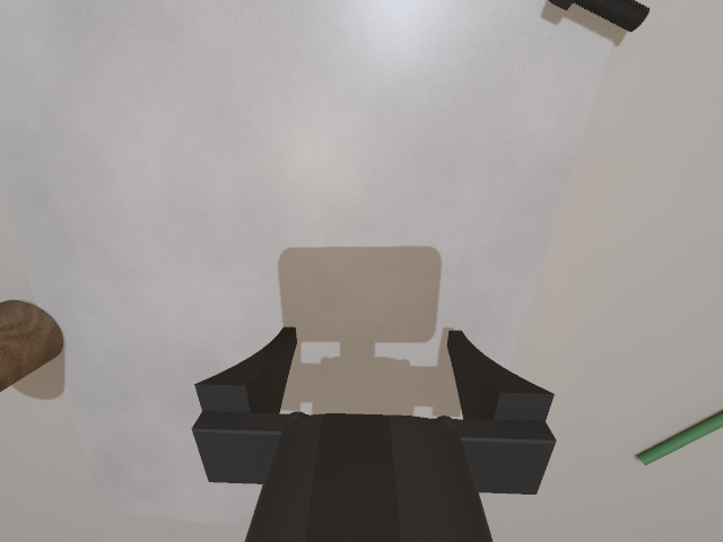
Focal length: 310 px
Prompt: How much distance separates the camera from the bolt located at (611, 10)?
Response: Approximately 8.7 cm.

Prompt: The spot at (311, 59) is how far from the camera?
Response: 10.0 cm from the camera.

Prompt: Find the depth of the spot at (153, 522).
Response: Estimated at 19.4 cm.

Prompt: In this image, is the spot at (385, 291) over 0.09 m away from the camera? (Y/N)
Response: Y

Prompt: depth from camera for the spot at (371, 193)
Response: I'd say 11.4 cm.

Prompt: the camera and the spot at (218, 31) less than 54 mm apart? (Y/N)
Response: N

